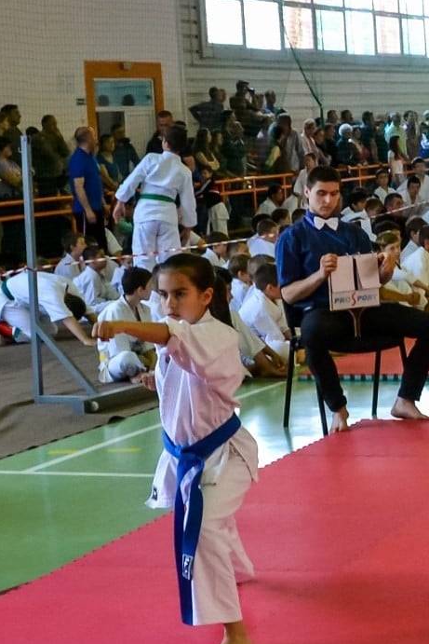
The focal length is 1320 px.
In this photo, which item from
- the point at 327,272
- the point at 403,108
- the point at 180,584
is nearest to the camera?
the point at 180,584

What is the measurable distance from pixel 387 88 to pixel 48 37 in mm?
9550

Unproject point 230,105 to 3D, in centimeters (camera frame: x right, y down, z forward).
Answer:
(21, -284, 1735)

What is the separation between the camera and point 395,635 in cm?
381

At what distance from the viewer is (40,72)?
15.2 meters

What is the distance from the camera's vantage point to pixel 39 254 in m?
13.7

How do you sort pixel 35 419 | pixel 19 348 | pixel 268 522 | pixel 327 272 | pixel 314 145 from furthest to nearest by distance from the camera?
1. pixel 314 145
2. pixel 19 348
3. pixel 35 419
4. pixel 327 272
5. pixel 268 522

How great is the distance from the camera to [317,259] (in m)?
7.00

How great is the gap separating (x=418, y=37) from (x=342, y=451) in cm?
1981

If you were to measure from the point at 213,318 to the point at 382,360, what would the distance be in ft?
17.7

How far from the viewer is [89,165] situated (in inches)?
490

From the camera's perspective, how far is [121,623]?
4.07m

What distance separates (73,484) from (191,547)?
8.96 ft

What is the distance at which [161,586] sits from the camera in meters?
4.43

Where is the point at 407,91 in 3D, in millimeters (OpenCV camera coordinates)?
(3557, -4245, 24304)

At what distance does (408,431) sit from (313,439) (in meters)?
0.58

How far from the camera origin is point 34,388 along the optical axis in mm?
8604

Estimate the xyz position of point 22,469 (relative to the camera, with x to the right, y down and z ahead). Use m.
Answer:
(-0.99, 0.76, 6.83)

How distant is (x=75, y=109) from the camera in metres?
15.8

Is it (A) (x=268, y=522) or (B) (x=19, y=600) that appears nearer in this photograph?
(B) (x=19, y=600)

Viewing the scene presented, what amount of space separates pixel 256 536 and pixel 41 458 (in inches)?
93.0

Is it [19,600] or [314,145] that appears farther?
[314,145]
